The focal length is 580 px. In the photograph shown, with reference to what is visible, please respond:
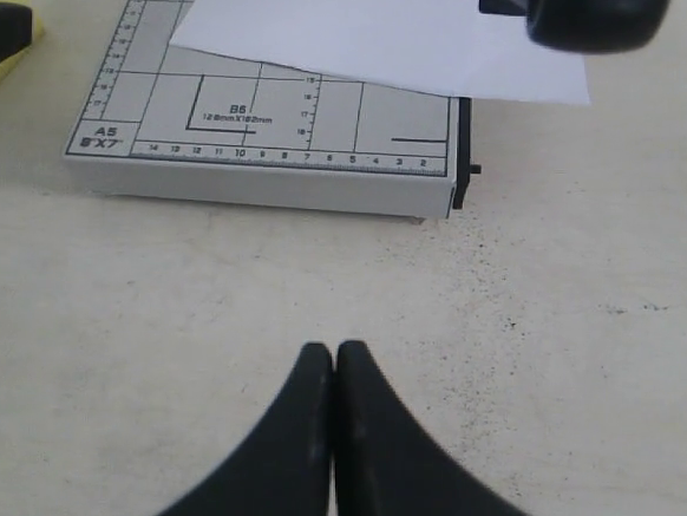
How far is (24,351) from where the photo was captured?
0.870ft

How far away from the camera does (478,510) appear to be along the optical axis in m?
0.07

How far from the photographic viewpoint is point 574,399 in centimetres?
23.6

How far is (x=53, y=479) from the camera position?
239mm

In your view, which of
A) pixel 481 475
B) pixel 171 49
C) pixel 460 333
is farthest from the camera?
pixel 171 49

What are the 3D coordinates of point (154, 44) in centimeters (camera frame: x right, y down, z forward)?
(-9.7, -10.9, 29.3)

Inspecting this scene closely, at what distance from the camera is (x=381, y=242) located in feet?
0.90

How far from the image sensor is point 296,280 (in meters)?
0.27

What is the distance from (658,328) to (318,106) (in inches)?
6.83

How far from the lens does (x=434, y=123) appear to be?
0.25 metres

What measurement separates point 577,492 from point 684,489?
1.50 inches

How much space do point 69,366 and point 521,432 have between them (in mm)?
193

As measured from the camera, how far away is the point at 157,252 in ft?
0.92

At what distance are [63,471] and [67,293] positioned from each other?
8.0cm

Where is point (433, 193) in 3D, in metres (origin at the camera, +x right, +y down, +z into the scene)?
(0.039, -0.028, 0.250)

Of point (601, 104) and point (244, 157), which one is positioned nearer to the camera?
point (244, 157)

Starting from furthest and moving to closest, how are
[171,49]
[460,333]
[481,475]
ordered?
[171,49]
[460,333]
[481,475]

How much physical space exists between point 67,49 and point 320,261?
219 mm

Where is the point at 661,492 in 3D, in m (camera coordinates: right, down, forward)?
(0.116, 0.085, 0.220)

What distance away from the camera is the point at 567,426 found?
0.761ft

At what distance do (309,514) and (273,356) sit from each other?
19.3 cm

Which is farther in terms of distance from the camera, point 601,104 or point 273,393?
point 601,104
